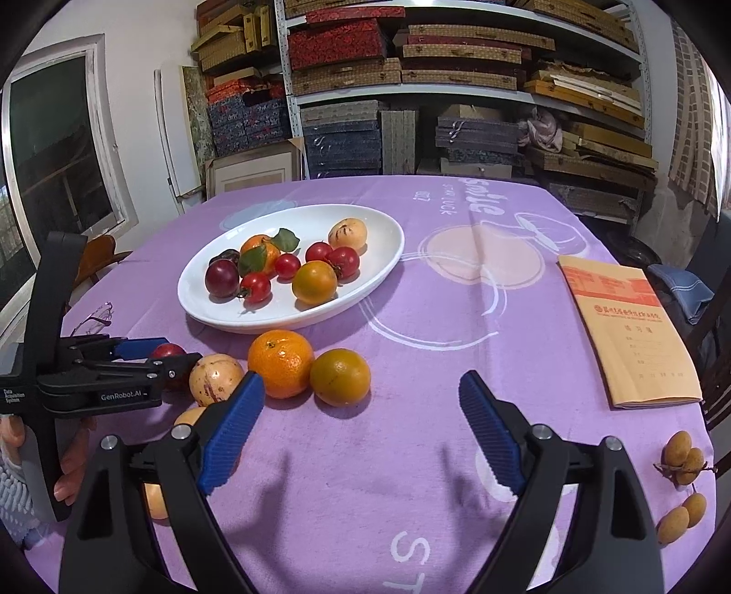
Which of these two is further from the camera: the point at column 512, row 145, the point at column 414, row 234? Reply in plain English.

The point at column 512, row 145, I'd say.

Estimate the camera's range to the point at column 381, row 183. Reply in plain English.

The point at column 381, row 183 sits about 594 mm away.

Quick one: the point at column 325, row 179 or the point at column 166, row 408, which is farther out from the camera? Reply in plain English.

That's the point at column 325, row 179.

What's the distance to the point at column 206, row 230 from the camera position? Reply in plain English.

Close to 501 mm.

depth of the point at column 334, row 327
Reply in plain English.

The point at column 334, row 327 sits about 240 mm away.

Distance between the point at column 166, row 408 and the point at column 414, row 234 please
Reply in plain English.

Roughly 354 mm in a straight line.

